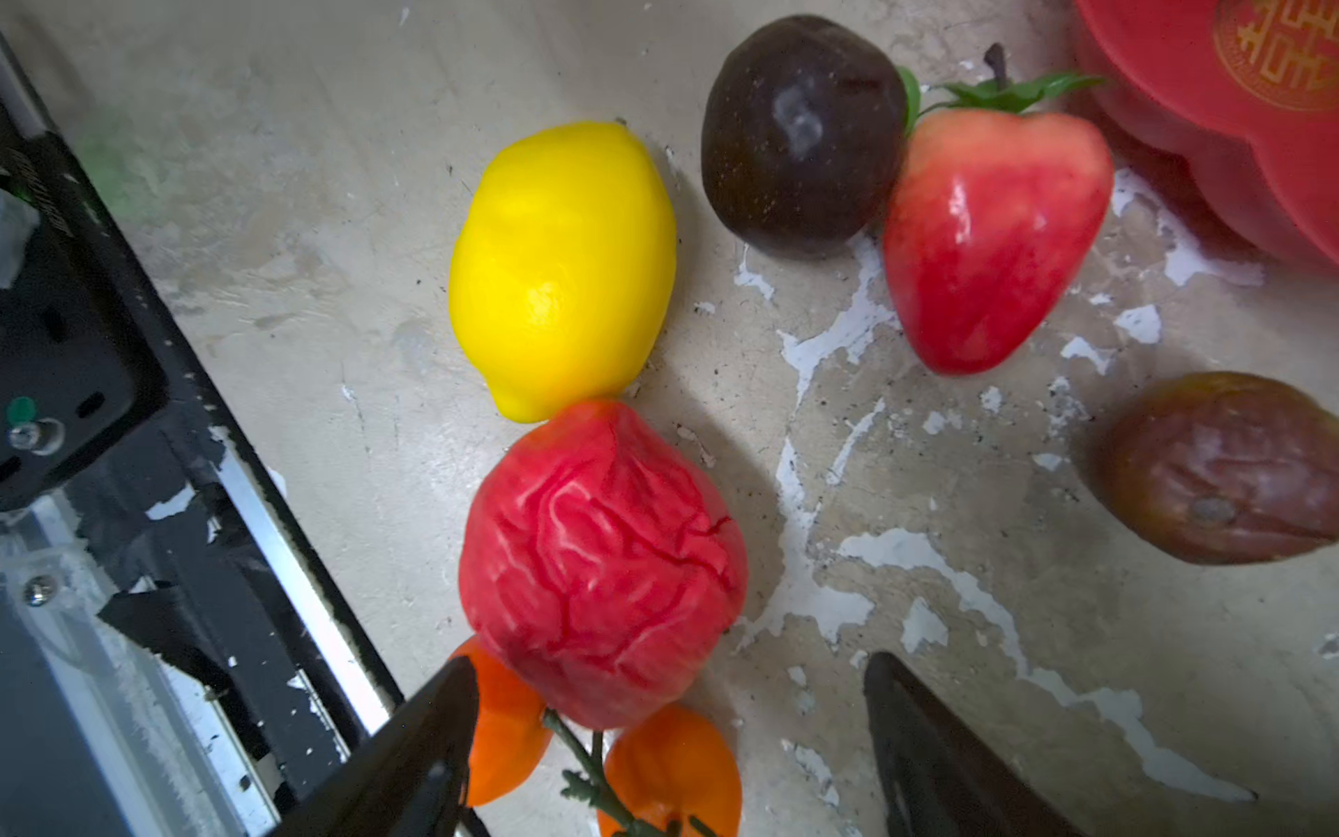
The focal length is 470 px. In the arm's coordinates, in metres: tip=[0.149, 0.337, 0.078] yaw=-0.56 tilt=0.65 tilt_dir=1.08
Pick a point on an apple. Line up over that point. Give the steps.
Apple: pixel (602, 559)
Spot straight below the gripper: (666, 667)
Gap right in the picture ≈ -0.014 m
Gap up in the picture ≈ 0.022 m
Picture right, in the arm's axes = (cos(yaw), sin(yaw)) = (cos(-0.56), sin(-0.56)) = (0.847, -0.531)
Picture up, in the arm's axes = (-sin(yaw), cos(yaw)) = (0.531, 0.847)
Move = gap right * picture right + gap up * picture up = -0.014 * (0.847, -0.531) + 0.022 * (0.531, 0.847) = (0.000, 0.026) m
Goal = tip + move = (0.149, 0.337) + (0.000, 0.026) = (0.149, 0.363) m
Length of the move = sqrt(0.000^2 + 0.026^2) = 0.026 m
Lined up already (within 0.02 m)? 0.026 >= 0.02, so no
